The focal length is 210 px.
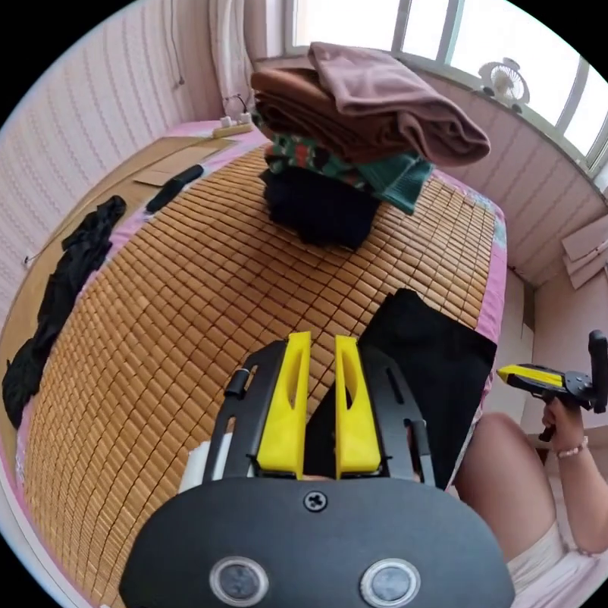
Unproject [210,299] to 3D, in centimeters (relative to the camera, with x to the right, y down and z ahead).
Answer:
(-17.0, -1.2, 37.2)

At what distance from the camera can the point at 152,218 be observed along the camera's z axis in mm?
530

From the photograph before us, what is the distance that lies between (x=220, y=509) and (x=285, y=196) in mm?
477

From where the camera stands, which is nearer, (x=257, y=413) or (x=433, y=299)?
(x=257, y=413)

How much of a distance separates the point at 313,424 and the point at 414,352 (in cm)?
19.2

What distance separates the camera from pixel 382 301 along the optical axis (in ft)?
1.16

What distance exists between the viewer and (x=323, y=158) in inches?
13.68

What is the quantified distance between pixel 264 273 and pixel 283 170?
0.23 metres

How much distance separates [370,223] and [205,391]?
16.96 inches

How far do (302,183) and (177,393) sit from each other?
443mm

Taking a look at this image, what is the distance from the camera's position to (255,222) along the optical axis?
0.47 m

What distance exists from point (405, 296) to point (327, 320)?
0.15m

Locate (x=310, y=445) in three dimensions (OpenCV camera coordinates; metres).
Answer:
(0.005, 0.190, 0.247)

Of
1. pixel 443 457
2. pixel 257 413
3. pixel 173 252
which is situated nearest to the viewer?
pixel 257 413

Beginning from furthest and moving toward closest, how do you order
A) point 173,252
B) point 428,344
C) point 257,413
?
point 173,252, point 428,344, point 257,413

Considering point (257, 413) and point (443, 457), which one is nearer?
point (257, 413)

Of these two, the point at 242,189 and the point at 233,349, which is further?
the point at 242,189

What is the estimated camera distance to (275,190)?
43.9 centimetres

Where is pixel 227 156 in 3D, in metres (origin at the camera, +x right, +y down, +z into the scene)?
(-0.300, -0.565, 0.691)

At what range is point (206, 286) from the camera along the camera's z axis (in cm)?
38.9

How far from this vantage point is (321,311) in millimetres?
348

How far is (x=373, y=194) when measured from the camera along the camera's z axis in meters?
0.37

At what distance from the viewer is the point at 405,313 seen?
0.34 meters
